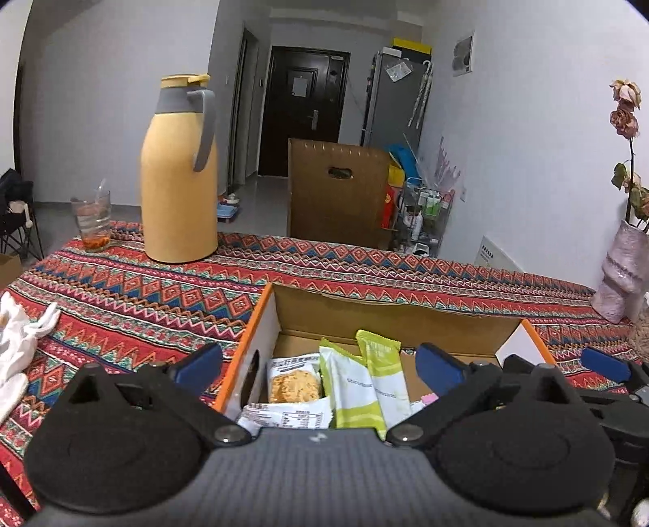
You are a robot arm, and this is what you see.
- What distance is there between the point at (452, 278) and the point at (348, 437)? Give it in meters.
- About 0.557 meters.
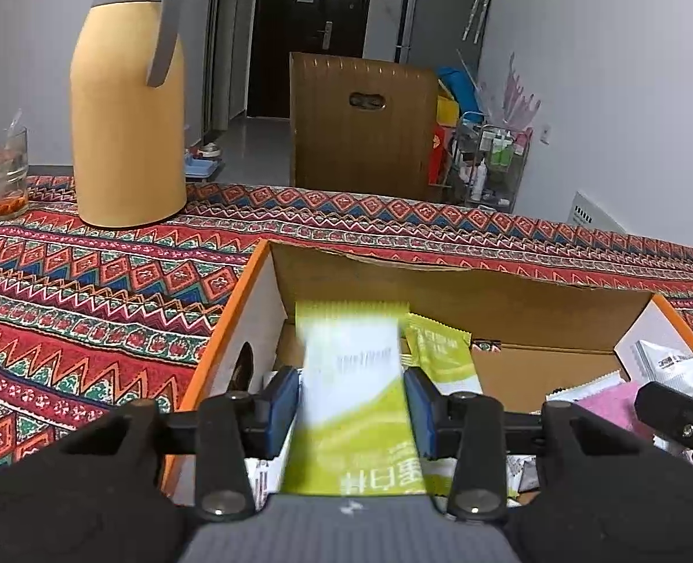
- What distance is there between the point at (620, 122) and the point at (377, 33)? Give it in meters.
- About 3.591 meters.
